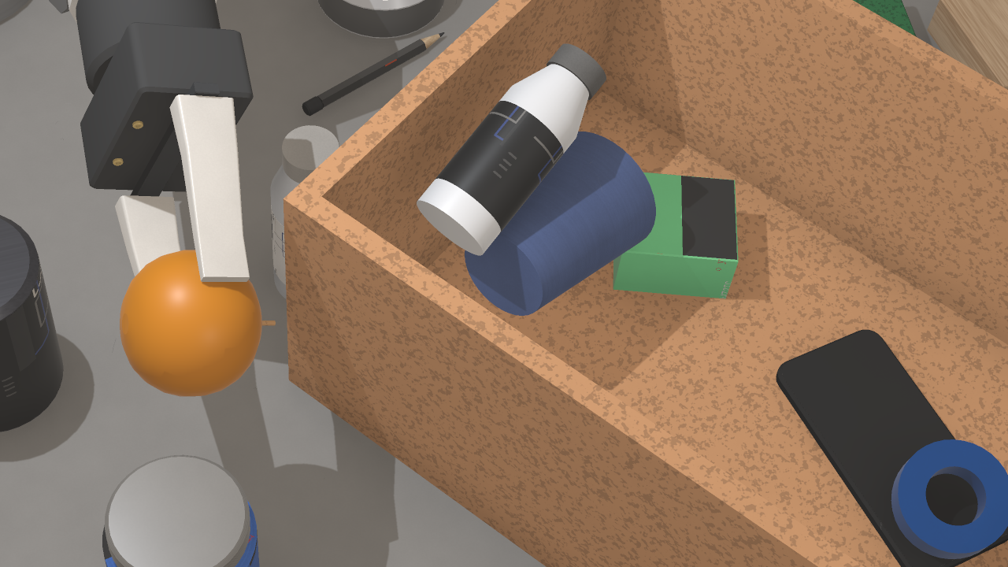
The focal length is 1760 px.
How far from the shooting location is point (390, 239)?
37.78 inches

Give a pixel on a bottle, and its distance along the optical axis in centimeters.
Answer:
[512,151], 90.0 centimeters

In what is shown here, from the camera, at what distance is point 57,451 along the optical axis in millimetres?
951

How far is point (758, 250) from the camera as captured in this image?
106.3 centimetres

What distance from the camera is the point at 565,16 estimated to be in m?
0.99

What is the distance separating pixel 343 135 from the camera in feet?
3.57

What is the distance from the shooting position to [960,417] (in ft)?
3.31

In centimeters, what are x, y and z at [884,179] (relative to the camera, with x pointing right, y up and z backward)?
(21.8, 5.9, -101.2)

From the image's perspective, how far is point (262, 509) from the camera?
942mm

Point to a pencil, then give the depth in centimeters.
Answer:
(368, 75), 110.7 centimeters

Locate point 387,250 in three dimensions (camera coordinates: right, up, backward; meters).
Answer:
(-0.055, 0.015, -0.836)

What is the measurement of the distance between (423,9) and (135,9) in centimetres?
30.3

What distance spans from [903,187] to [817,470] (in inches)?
6.68

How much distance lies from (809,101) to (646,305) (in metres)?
0.15

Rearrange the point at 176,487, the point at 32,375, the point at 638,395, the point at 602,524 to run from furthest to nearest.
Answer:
1. the point at 638,395
2. the point at 32,375
3. the point at 602,524
4. the point at 176,487

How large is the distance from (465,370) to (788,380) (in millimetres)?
239

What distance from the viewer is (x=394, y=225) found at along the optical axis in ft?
3.12

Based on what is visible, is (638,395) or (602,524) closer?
(602,524)

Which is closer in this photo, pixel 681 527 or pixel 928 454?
pixel 681 527
